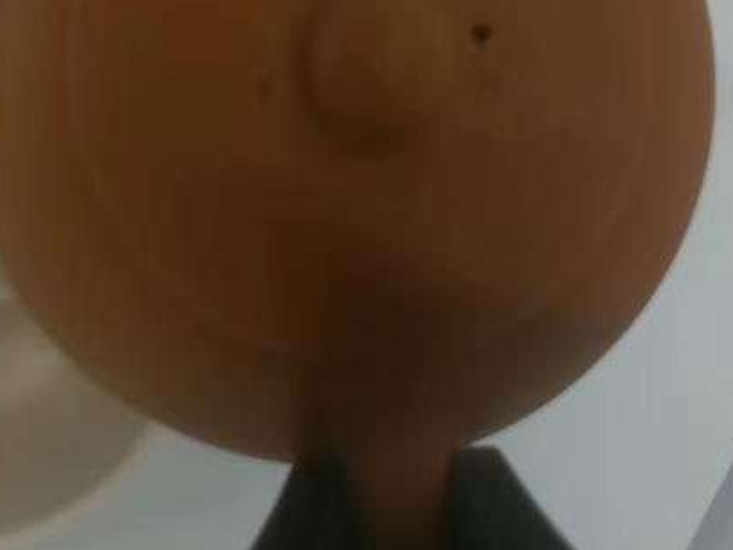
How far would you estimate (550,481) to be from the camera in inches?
15.38

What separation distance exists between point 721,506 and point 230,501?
0.954 feet

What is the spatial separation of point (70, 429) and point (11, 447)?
0.037 feet

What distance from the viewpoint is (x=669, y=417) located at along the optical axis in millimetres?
421

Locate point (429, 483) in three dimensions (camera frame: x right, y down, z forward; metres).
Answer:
(0.006, 0.020, 0.104)

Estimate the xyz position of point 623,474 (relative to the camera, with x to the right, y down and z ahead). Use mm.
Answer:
(98, 76, 422)

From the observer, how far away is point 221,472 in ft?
0.917

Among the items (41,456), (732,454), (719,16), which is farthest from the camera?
(732,454)

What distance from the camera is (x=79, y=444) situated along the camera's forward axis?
0.699ft

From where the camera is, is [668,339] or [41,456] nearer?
[41,456]

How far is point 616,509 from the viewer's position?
43.4 centimetres

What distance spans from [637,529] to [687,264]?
0.451 ft

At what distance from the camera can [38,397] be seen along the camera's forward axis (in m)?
0.221

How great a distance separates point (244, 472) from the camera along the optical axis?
0.285 meters

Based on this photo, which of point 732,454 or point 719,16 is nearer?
point 719,16

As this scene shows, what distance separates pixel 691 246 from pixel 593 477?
9.8 centimetres

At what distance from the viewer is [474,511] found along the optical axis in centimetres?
10.1

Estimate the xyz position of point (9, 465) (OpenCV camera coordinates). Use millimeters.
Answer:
(-67, 36, 207)

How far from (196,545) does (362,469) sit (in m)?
0.198

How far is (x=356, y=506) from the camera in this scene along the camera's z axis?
10.5 centimetres

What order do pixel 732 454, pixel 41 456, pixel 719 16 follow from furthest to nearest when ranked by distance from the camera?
pixel 732 454 → pixel 719 16 → pixel 41 456
